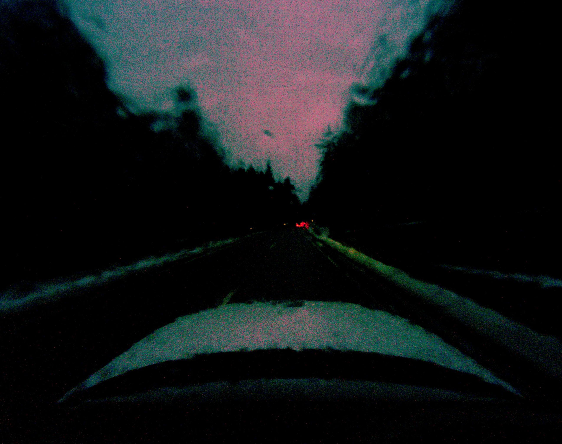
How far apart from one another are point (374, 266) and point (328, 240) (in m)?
9.33

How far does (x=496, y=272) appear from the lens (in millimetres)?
3159

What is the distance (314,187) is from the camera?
6512 cm

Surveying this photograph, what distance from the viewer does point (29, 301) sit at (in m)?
4.85

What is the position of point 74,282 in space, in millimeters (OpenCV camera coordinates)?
(-6635, 1920, 6645)

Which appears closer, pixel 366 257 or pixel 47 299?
pixel 47 299

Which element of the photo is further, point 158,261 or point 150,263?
point 158,261

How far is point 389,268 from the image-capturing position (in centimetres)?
595

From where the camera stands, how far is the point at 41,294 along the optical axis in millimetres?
5391

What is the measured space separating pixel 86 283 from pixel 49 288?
29.5 inches

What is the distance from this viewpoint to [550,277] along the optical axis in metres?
2.61

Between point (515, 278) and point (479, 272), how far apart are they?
1.97 feet

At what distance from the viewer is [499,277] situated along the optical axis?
3.09 meters

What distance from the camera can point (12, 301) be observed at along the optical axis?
16.4 ft

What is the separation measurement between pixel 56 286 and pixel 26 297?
3.38 ft

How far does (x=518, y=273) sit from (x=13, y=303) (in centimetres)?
958

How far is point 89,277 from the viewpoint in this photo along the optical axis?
23.3ft

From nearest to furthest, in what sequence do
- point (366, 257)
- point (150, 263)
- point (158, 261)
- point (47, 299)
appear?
point (47, 299)
point (366, 257)
point (150, 263)
point (158, 261)

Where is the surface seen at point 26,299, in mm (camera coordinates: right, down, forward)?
(-6202, 1851, 5043)

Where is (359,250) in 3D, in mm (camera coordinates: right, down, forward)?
(3279, 1296, 9227)

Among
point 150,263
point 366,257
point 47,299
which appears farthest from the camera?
point 150,263

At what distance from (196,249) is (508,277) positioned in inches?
583
